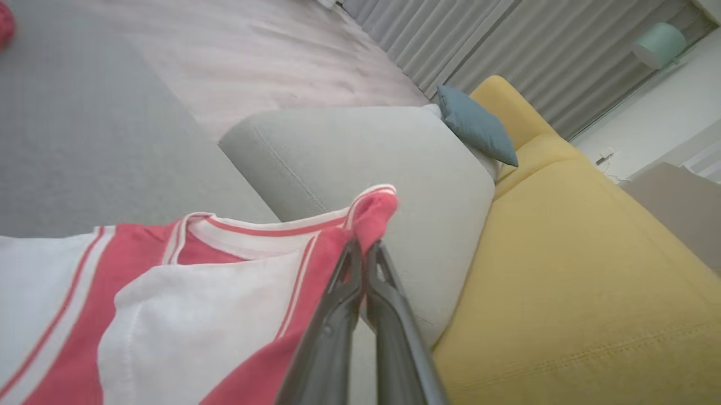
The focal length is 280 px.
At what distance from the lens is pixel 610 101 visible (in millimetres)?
2626

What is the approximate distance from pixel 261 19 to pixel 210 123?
3.962 ft

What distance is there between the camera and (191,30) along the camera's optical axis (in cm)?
116.4

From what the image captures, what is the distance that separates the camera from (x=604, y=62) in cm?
255.1

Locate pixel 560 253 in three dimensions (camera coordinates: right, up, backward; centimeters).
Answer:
(36.9, -5.4, -50.7)

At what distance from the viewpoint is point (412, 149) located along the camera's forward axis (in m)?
0.83

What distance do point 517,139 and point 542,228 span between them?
196.5 centimetres

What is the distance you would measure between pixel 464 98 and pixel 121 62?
156.8 centimetres

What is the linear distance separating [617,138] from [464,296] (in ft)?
6.65

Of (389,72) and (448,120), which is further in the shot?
(389,72)

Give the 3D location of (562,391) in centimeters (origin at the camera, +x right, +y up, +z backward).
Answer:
(24.8, -20.5, -32.9)

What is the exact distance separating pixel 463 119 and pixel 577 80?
91.15 inches

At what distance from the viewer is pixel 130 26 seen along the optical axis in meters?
0.95

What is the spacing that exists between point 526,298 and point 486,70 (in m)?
3.35

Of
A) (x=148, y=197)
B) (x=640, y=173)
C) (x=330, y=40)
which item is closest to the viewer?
(x=148, y=197)

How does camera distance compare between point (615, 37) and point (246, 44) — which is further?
point (615, 37)

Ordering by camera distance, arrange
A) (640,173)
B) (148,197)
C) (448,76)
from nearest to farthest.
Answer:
(148,197) → (640,173) → (448,76)

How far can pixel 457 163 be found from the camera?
104.3cm

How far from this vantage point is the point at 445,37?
307.7cm

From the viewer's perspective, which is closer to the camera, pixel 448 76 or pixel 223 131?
pixel 223 131

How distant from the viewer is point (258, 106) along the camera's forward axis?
1135mm

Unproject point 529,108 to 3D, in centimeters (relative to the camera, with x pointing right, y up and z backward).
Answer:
(139.2, 96.3, -226.5)

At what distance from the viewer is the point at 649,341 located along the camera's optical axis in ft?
0.94
